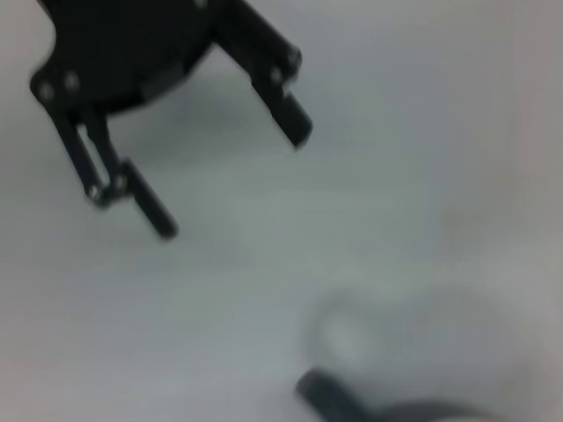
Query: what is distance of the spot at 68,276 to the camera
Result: Depth: 34.5 cm.
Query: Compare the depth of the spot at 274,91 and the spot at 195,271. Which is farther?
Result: The more distant is the spot at 195,271.
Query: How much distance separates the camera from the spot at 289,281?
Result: The depth is 34.5 cm.
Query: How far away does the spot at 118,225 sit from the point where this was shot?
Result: 35.2 cm, roughly.
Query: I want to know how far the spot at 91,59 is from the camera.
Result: I'd say 27.1 cm.
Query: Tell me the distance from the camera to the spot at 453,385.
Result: It's about 33.1 cm away.
